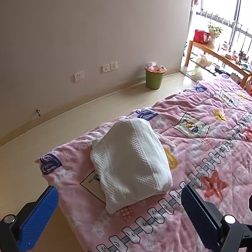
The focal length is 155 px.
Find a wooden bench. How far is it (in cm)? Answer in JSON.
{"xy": [221, 58], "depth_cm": 153.4}
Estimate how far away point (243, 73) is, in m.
1.344
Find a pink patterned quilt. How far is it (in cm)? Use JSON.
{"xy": [229, 152], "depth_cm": 70.8}
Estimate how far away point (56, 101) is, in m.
1.439
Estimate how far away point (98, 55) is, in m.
1.305
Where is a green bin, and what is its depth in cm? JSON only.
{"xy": [153, 77], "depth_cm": 160.1}
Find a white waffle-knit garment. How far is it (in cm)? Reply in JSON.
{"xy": [132, 163], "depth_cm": 59.8}
